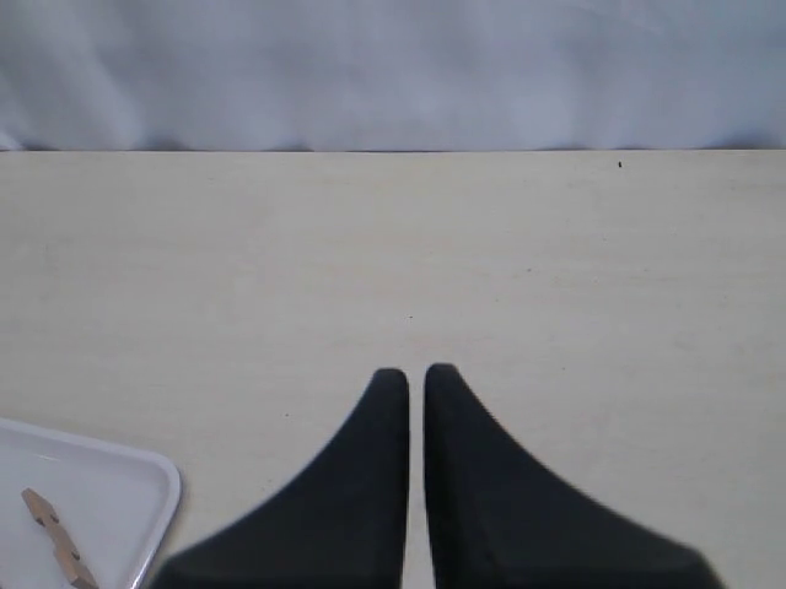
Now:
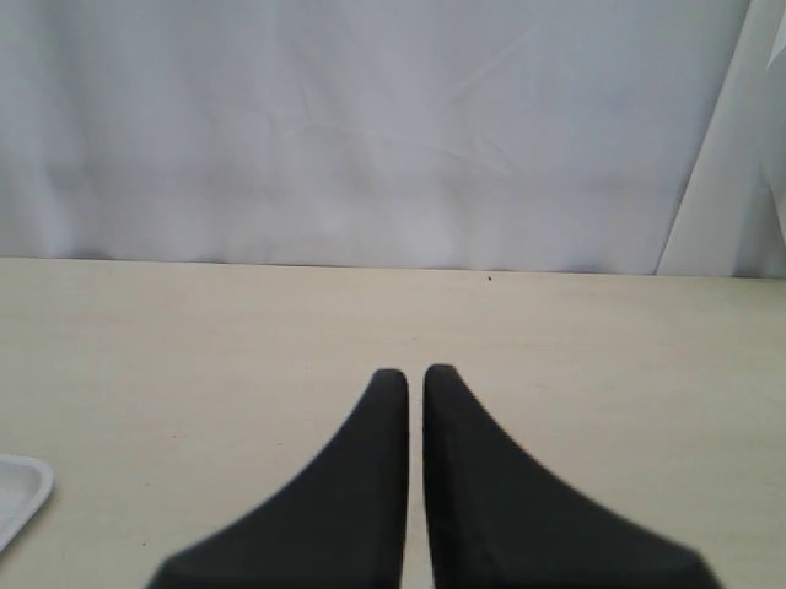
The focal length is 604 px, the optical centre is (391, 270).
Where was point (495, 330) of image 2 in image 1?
[625, 253]
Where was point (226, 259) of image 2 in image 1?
[311, 147]
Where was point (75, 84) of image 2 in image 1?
out of view
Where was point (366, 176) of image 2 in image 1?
[470, 49]
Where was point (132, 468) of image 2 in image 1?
[251, 458]
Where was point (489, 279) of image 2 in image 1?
[619, 165]
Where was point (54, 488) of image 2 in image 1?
[183, 487]
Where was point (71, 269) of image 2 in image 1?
[152, 167]
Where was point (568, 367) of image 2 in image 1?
[714, 314]
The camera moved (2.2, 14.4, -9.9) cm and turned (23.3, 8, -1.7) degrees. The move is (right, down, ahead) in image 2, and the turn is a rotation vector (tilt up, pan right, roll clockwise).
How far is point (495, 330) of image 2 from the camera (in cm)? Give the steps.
In image 1: (625, 253)
Lens distortion: small
Without the rotation = (625, 253) rotated by (-23.3, -8, 1.7) degrees = (542, 512)
Shift in y = 512 - 330 = 182 px
Pixels from centre = 512 - 270 = 242 px
Depth = (focal length × move down - pixels from centre × move ahead) / shift = (604 × 14.4 - 242 × (-9.9)) / 182 = (8697.6 - (-2395.8)) / 182 = 11093.4 / 182 = 61.0 cm
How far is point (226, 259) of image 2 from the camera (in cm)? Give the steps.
In image 1: (311, 147)
Lens distortion: small
Without the rotation = (311, 147) rotated by (-23.3, -8, 1.7) degrees = (222, 393)
Shift in y = 393 - 259 = 134 px
Pixels from centre = 393 - 270 = 123 px
Depth = (focal length × move down - pixels from centre × move ahead) / shift = (604 × 14.4 - 123 × (-9.9)) / 134 = (8697.6 - (-1217.7)) / 134 = 9915.3 / 134 = 74.0 cm
